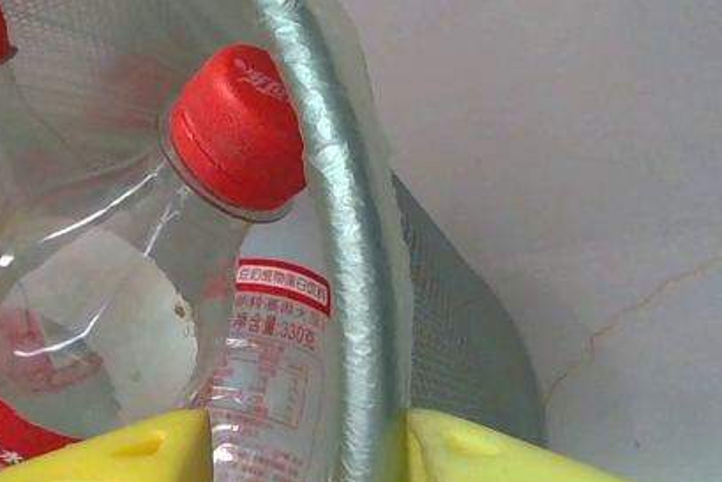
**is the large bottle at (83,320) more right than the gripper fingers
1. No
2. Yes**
1. No

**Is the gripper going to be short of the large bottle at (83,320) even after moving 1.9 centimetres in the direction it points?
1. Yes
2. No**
1. Yes

